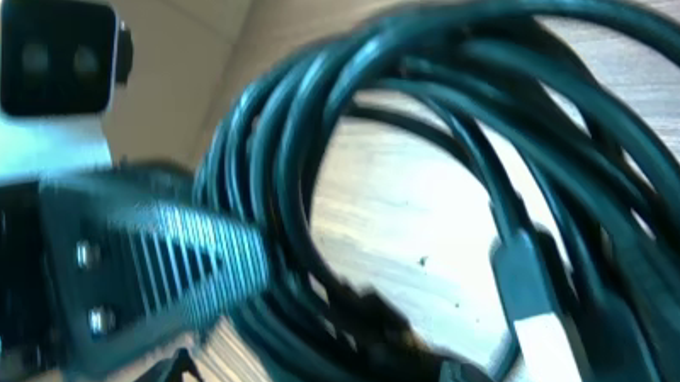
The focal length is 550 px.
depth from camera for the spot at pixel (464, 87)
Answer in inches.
It's roughly 5.0 in from the lens.
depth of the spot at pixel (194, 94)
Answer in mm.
Looks like 939 mm.
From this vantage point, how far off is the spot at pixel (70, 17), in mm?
176 mm from the camera.
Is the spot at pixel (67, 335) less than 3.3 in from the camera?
Nope
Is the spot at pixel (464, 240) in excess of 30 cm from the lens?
Yep
